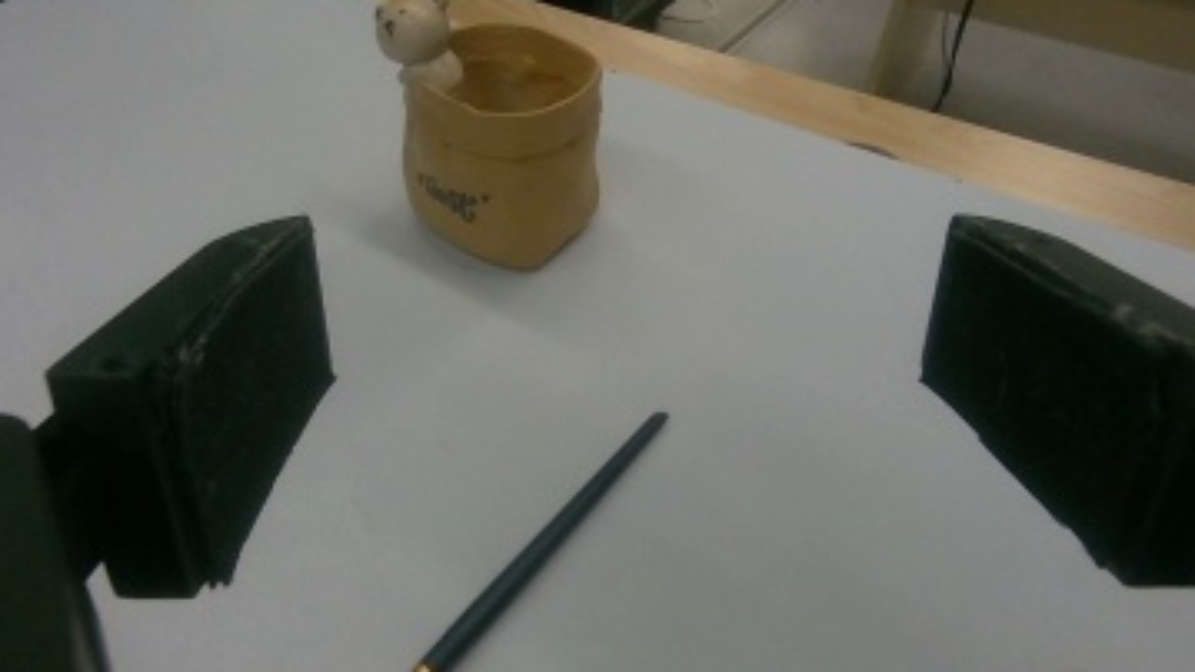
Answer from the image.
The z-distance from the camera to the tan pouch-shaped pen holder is 10.2 inches.
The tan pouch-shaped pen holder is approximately 2.9 inches in width.
